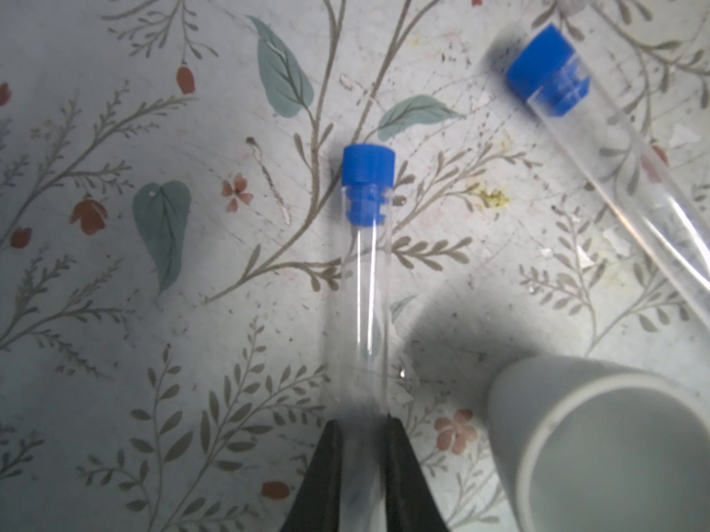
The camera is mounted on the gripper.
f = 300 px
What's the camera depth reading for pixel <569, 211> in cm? About 9.4 centimetres
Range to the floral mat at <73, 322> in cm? About 10.3 centimetres
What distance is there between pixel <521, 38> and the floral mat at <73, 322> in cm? About 17.0 centimetres
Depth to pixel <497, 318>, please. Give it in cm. About 9.6 centimetres
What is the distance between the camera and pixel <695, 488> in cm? About 6.2 centimetres
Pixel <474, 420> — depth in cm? About 9.7 centimetres
